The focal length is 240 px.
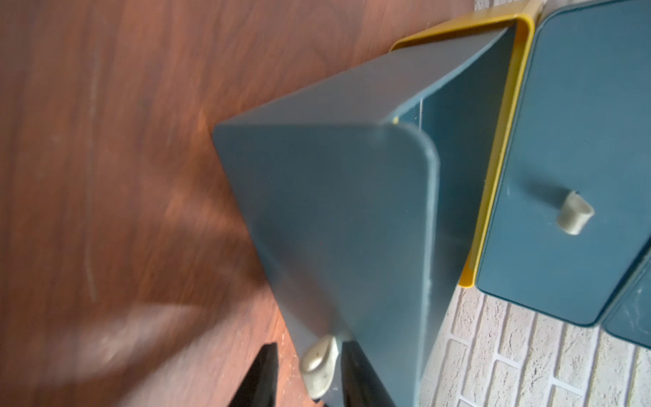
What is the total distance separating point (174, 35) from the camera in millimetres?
65

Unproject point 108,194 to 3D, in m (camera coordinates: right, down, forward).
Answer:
(-0.055, -0.002, 0.058)

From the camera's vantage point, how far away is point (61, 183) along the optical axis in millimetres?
51

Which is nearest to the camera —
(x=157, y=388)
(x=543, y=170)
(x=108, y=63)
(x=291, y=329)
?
(x=108, y=63)

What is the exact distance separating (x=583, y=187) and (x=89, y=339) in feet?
0.724

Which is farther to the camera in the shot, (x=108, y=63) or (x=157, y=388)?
(x=157, y=388)

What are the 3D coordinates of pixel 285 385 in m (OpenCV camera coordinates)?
(-0.023, 0.100, 0.138)

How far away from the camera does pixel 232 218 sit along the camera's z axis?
89mm

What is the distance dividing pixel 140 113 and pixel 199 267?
0.047m

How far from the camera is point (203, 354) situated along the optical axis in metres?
0.088

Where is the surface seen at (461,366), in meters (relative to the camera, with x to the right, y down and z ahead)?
(0.309, 0.350, 0.561)

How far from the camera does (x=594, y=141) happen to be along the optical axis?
128mm

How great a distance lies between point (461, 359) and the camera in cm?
56.4

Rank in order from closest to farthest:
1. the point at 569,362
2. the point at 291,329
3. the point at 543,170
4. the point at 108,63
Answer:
1. the point at 108,63
2. the point at 291,329
3. the point at 543,170
4. the point at 569,362

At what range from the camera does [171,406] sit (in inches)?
3.15

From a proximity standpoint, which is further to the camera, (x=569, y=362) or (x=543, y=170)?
(x=569, y=362)

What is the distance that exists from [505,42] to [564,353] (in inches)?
24.96

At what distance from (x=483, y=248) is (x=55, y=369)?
22.9 cm

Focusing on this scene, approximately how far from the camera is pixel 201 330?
8.6cm

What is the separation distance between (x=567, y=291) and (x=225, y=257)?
0.723 ft

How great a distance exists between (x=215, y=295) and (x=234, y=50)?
0.081m

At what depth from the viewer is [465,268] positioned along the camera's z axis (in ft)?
0.697

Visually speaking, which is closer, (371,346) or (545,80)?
(371,346)
